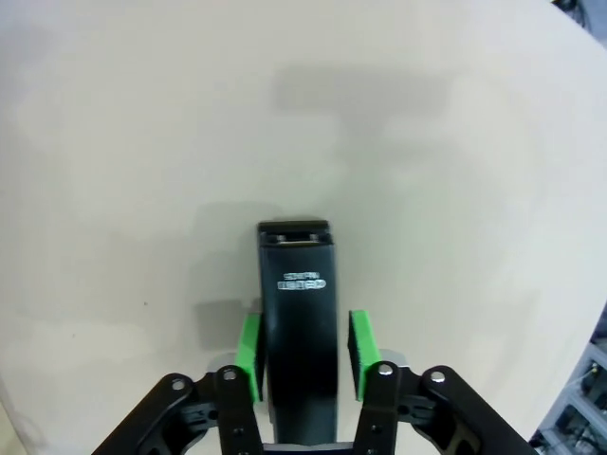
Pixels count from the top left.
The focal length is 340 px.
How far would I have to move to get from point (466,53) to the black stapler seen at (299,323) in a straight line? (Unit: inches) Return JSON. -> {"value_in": 5.8}
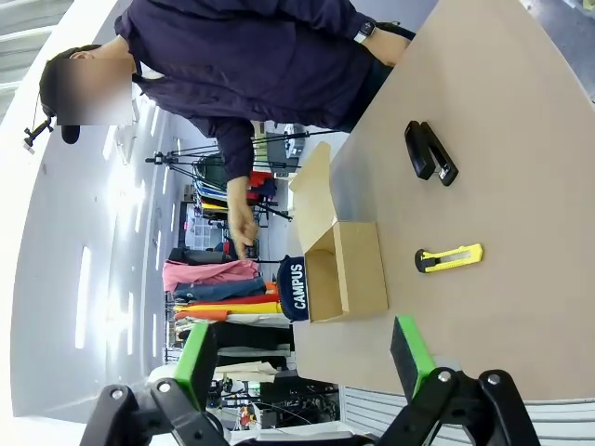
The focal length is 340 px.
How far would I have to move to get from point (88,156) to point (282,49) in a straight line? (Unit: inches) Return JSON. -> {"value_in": 139.5}
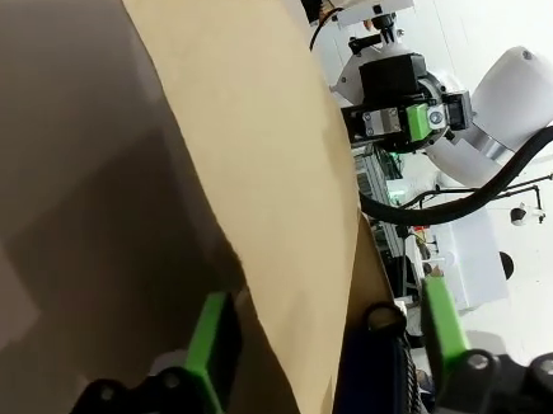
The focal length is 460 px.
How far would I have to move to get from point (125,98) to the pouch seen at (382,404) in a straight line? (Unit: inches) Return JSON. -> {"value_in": 10.3}
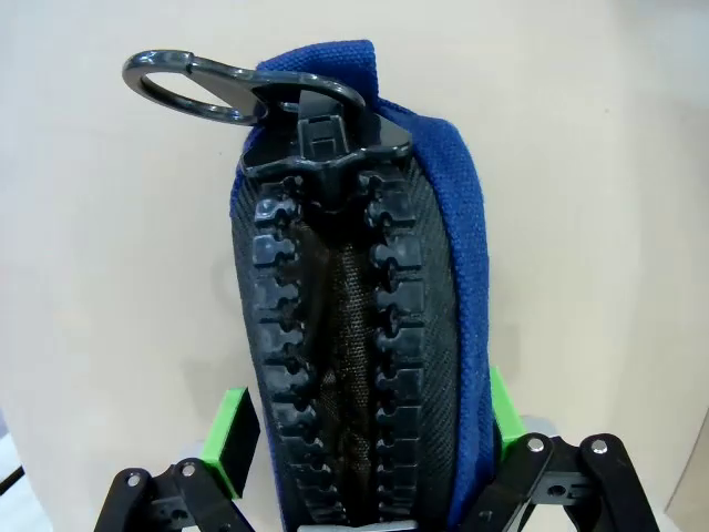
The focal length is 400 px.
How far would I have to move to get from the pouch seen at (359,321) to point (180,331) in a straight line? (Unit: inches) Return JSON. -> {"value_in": 4.9}
